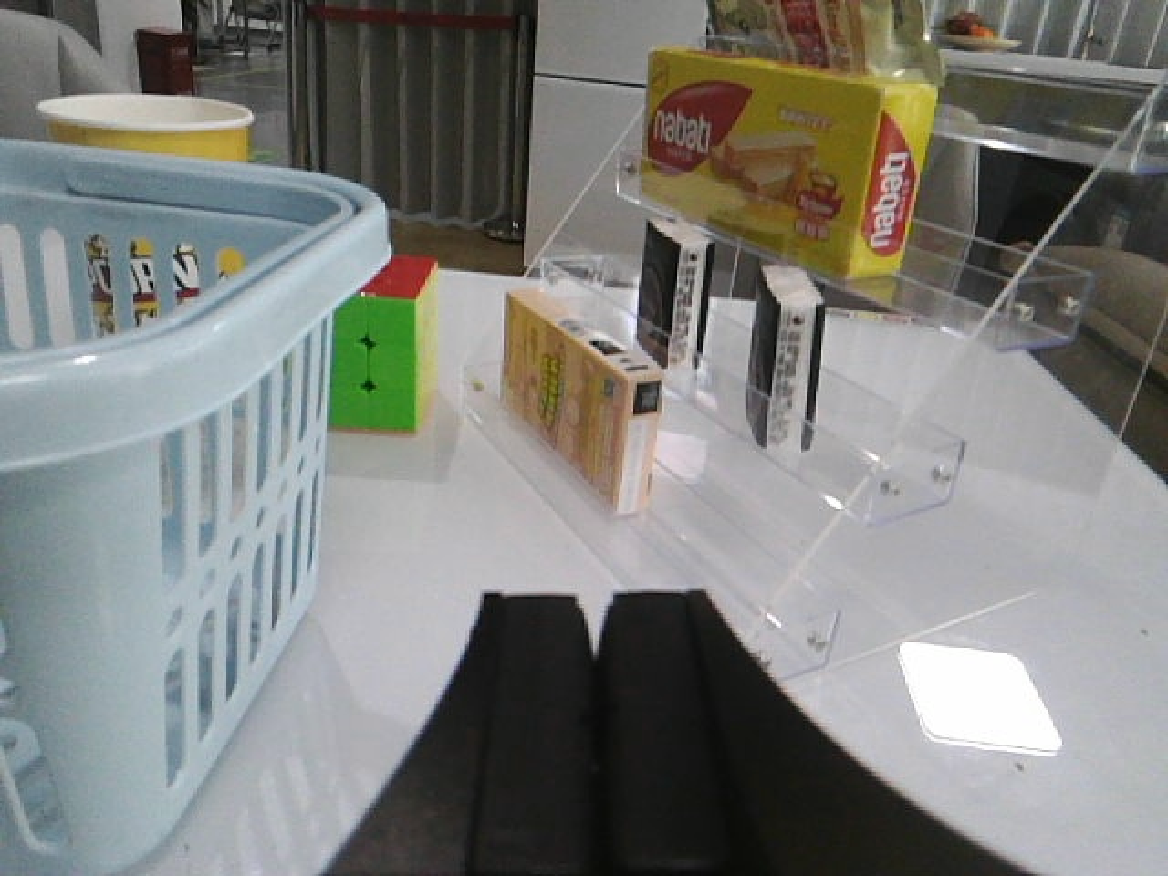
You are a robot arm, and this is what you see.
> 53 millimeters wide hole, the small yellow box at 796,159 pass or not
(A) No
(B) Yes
A
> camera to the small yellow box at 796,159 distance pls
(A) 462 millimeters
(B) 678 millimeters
A
